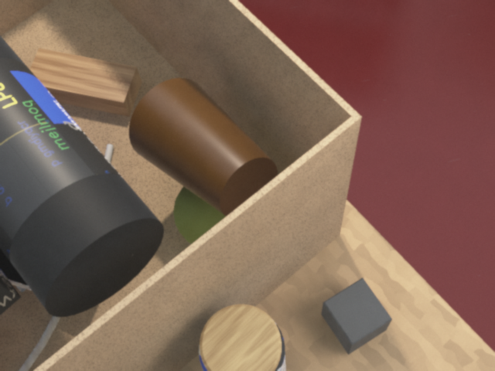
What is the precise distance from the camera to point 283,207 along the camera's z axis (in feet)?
1.599

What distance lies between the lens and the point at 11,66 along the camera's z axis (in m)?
0.487

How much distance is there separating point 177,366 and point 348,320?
14.7 cm

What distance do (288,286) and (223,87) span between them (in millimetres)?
185

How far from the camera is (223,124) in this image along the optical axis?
1.851 ft

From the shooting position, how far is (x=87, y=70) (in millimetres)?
712

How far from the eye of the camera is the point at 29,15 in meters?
0.774

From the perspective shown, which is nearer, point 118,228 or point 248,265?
point 118,228

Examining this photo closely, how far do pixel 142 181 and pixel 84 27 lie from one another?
0.632 ft

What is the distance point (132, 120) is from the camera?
59.4 cm

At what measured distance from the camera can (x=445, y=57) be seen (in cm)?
159.9

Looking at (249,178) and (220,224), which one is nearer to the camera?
(220,224)

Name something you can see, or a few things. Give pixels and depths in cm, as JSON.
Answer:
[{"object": "block", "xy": [355, 315], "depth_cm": 58.9}]

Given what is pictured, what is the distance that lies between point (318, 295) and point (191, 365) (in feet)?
0.411

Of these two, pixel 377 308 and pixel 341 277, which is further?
pixel 341 277

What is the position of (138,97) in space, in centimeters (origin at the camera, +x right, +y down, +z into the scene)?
(-10.9, -8.8, 72.9)

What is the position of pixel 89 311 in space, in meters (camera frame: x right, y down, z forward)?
(-0.139, 0.111, 0.643)

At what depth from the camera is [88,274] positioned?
0.443m
